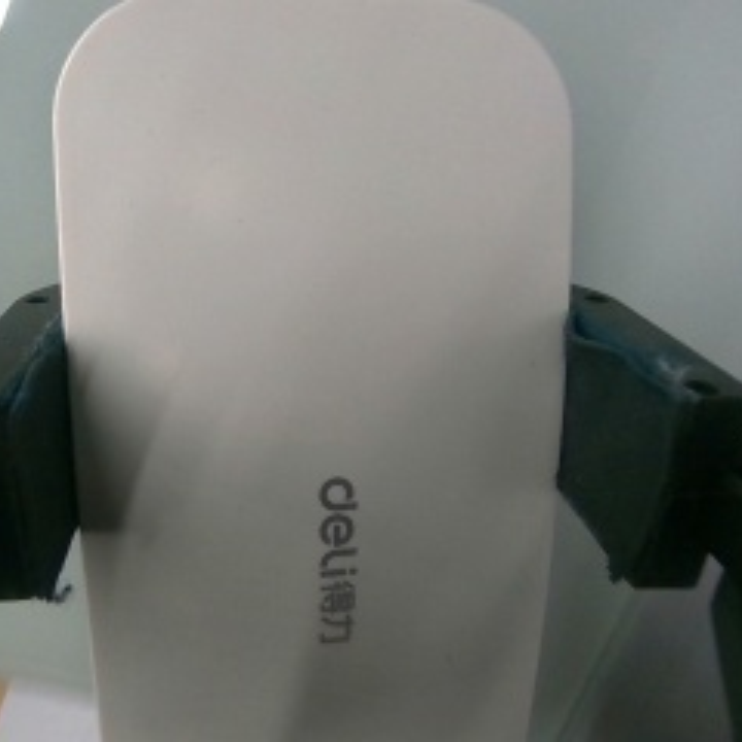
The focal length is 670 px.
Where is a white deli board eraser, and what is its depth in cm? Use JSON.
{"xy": [313, 146], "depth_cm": 8.1}
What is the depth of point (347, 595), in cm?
8.7
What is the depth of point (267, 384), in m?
0.083
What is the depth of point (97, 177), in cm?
8.0
